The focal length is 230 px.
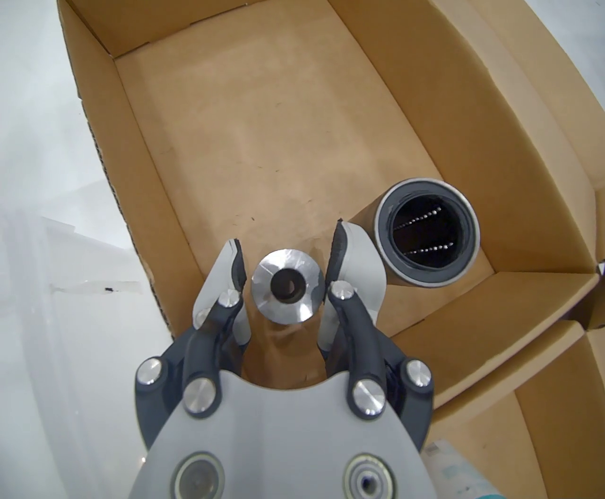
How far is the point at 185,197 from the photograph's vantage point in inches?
6.68

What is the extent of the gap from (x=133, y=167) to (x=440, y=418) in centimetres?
20.9

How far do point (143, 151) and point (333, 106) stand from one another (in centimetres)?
15.1

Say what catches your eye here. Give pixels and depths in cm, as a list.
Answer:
- steel collar (286,287): 11.3 cm
- linear bearing (425,232): 12.4 cm

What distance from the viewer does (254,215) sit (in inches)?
6.67

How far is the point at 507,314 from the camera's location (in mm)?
120

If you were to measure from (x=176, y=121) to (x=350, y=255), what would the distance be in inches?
6.89

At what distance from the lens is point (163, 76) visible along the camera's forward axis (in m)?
0.184

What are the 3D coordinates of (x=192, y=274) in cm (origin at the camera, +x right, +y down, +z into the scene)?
(-6.4, 2.4, 14.5)

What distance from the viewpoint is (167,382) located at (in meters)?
0.065

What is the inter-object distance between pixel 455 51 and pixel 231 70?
0.165 metres

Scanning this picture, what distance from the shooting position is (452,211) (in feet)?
0.343

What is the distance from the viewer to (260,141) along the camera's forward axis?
178 mm

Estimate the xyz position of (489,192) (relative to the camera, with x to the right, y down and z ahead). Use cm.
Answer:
(13.7, -3.2, 14.8)

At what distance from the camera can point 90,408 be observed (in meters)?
0.150

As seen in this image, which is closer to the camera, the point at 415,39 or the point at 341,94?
the point at 415,39

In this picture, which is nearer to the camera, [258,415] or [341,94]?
[258,415]

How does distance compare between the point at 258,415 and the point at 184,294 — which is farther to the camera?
the point at 184,294
